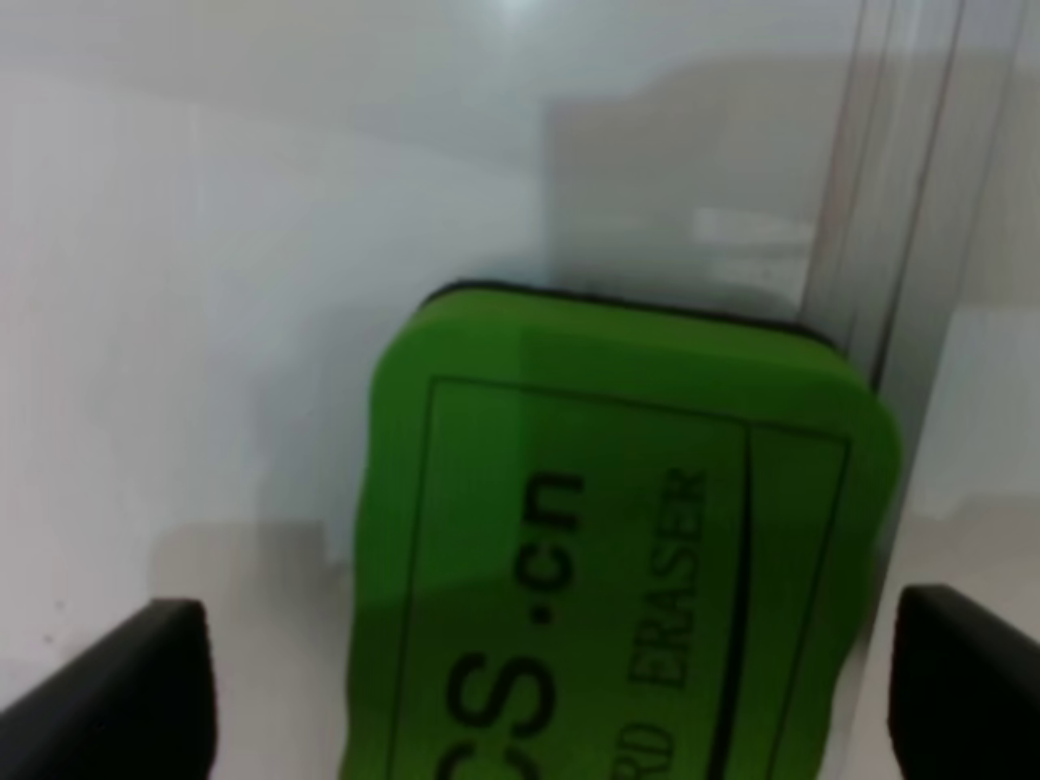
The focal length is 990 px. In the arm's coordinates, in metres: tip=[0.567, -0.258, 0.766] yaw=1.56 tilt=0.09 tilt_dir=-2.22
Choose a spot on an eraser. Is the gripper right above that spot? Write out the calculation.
Eraser: pixel (618, 553)
Spot straight below the gripper: (544, 629)
Offset right in the image ≈ 0.008 m
Offset up in the image ≈ 0.011 m
Image right, in the arm's axes = (cos(yaw), sin(yaw)) = (cos(1.56), sin(1.56)) = (0.011, 1.000)
Image up, in the arm's axes = (-sin(yaw), cos(yaw)) = (-1.000, 0.011)
Move = offset right × image right + offset up × image up = 0.008 × (0.011, 1.000) + 0.011 × (-1.000, 0.011) = (-0.011, 0.008) m
Target = tip + move = (0.567, -0.258) + (-0.011, 0.008) = (0.556, -0.250) m
Distance to move = √((-0.011)² + 0.008²) = 0.014 m
Lined up (within 0.02 m)? 0.014 < 0.02, so yes
